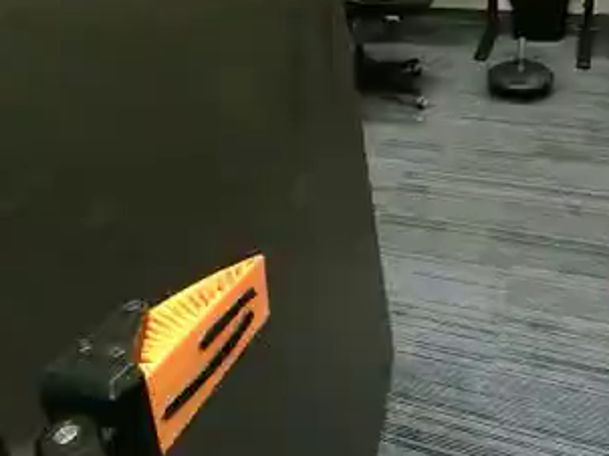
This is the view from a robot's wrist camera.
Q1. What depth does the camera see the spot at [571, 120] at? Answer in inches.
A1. Approximately 70.2 inches.

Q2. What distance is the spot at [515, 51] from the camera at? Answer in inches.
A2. I'd say 93.3 inches.

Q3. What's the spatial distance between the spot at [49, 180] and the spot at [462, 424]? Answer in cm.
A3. Somewhere around 100.3 centimeters.

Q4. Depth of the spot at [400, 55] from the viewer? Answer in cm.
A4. Looks like 255.6 centimeters.

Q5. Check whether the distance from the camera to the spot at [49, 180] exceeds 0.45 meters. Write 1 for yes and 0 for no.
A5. 0

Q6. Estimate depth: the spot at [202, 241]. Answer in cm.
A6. Close to 38.4 centimeters.

